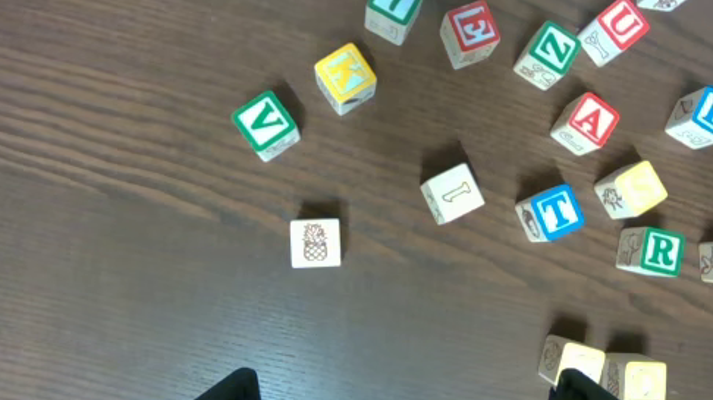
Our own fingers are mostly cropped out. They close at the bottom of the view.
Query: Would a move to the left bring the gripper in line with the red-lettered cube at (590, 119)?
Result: no
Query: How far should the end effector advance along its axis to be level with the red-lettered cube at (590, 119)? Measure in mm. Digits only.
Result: 254
